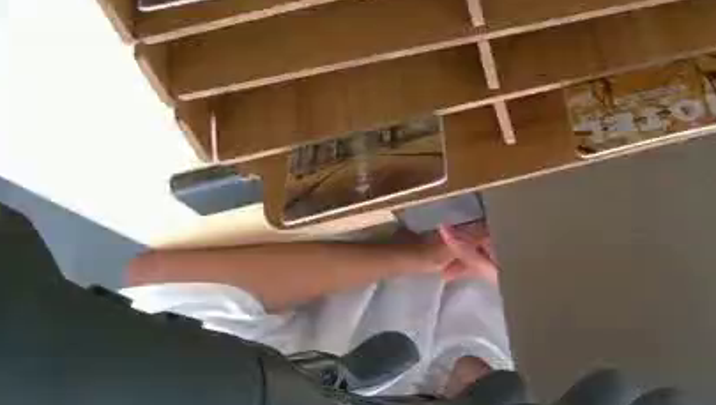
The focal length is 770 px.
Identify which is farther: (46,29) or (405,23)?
(46,29)

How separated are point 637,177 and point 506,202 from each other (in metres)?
0.074

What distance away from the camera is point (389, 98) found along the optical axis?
26.2 centimetres

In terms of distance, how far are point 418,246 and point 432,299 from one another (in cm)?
5.4

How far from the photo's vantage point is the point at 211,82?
25.0cm

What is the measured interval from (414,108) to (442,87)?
0.039ft

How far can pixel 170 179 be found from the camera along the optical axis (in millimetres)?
561

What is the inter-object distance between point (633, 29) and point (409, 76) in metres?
0.077

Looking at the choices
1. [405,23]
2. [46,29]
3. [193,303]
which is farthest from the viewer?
[193,303]

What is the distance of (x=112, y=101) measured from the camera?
461 millimetres

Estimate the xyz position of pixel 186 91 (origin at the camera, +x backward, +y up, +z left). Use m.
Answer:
(-0.251, 0.035, 0.052)

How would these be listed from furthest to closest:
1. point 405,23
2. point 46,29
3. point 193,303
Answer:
point 193,303 > point 46,29 > point 405,23

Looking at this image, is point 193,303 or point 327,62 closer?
point 327,62

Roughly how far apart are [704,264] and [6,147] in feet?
1.319

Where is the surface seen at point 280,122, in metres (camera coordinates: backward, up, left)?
(-0.272, 0.027, 0.025)

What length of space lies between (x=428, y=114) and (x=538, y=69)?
0.039 meters

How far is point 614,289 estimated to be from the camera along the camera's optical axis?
0.373 metres

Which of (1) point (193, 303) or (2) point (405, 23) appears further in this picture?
(1) point (193, 303)

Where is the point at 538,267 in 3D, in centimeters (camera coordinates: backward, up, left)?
(-39.4, -3.5, -9.5)

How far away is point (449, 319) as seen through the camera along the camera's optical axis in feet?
2.383

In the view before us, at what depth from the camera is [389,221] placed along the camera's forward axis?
0.705 m

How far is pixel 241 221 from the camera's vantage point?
2.143 ft

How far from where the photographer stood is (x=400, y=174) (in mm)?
242
